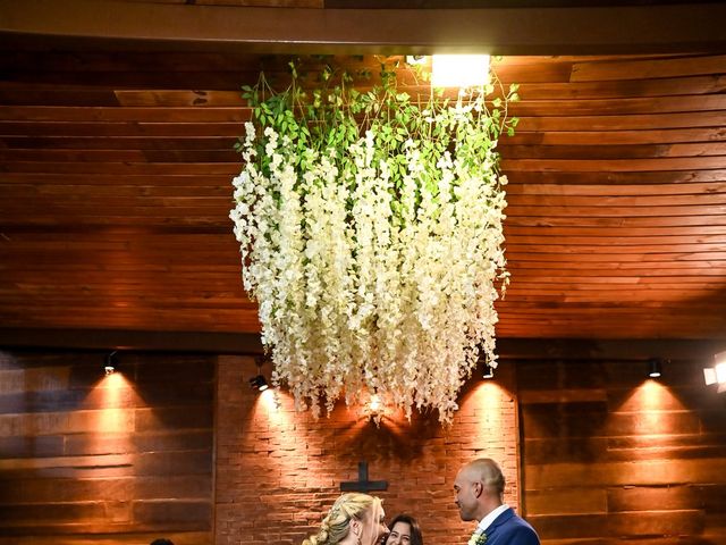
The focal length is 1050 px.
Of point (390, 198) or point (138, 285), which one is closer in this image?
point (390, 198)

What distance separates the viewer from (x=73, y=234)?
22.0 ft

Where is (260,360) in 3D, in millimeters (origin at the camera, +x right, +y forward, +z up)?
(-909, 9312, -778)

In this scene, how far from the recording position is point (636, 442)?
9.46 meters

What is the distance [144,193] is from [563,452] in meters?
4.99

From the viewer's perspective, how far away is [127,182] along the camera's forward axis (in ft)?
19.3

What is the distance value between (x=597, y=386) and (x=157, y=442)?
13.1 ft

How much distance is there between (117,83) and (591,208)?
115 inches

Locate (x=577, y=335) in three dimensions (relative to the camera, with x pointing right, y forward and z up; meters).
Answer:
(1.86, 9.09, -0.54)

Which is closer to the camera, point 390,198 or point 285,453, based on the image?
point 390,198

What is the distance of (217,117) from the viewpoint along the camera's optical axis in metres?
5.15

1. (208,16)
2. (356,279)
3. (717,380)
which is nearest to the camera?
(208,16)

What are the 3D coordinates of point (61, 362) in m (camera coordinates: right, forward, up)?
(-2.68, 9.38, -0.80)

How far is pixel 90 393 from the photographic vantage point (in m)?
9.32

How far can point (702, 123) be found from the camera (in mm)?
5152

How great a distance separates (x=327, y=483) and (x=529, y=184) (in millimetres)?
4149

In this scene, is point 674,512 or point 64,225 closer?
point 64,225

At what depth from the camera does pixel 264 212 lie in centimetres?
479

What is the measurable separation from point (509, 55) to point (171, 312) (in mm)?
4794

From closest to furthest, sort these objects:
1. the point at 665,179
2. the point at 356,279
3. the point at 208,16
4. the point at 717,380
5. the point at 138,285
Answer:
1. the point at 208,16
2. the point at 356,279
3. the point at 665,179
4. the point at 138,285
5. the point at 717,380

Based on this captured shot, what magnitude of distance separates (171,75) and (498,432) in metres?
5.53

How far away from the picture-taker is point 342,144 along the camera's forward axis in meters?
4.95

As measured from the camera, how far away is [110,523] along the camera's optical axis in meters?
9.06
